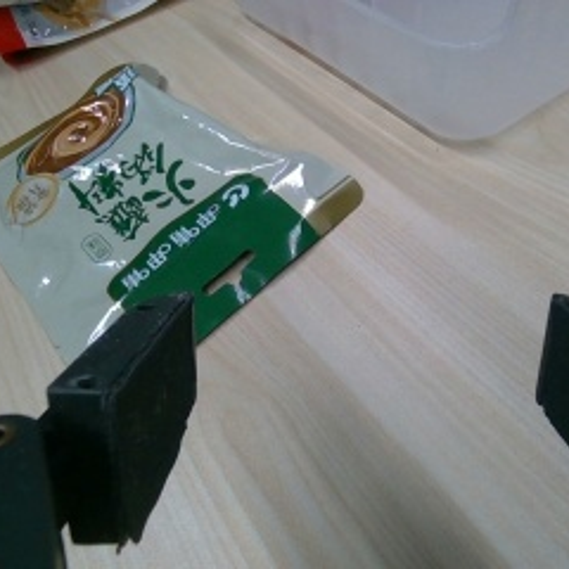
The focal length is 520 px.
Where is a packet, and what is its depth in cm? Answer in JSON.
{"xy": [131, 202], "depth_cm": 22.3}
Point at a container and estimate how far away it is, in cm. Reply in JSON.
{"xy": [463, 62], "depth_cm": 17.9}
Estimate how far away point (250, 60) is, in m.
0.293
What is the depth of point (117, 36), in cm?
34.2
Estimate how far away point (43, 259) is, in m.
0.216
